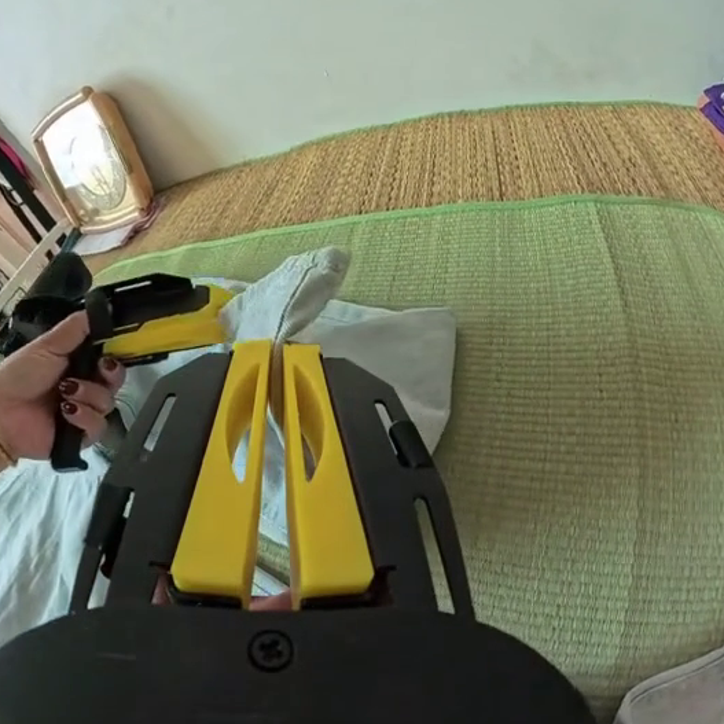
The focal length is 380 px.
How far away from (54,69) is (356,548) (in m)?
0.885

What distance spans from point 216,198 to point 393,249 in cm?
35.7

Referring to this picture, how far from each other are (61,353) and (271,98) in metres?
0.498

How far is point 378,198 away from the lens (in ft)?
1.329

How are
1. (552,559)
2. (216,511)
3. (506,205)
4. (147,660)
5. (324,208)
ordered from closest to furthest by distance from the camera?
(147,660), (216,511), (552,559), (506,205), (324,208)

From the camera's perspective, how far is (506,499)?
20.8 centimetres

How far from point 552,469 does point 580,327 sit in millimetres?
101

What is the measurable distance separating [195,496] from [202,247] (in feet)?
1.569

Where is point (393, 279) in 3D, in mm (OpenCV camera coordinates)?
(29, -71, 332)

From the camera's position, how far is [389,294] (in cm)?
32.3

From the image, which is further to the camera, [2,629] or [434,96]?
[434,96]

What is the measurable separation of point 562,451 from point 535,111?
0.425 metres

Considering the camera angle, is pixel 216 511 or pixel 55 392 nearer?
pixel 216 511

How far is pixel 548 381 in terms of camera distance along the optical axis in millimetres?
238

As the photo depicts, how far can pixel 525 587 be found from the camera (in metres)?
0.178

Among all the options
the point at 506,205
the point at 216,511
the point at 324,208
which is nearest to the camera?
the point at 216,511

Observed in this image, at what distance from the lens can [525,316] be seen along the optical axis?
269 mm

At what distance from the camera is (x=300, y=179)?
486 mm

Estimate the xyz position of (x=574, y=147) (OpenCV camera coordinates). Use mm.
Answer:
(244, -224, 355)

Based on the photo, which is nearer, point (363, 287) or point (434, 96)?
point (363, 287)

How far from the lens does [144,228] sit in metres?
0.589

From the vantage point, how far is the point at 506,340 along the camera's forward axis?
0.264 meters

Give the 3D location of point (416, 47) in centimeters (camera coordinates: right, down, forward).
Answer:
(9.1, -39.1, 39.3)
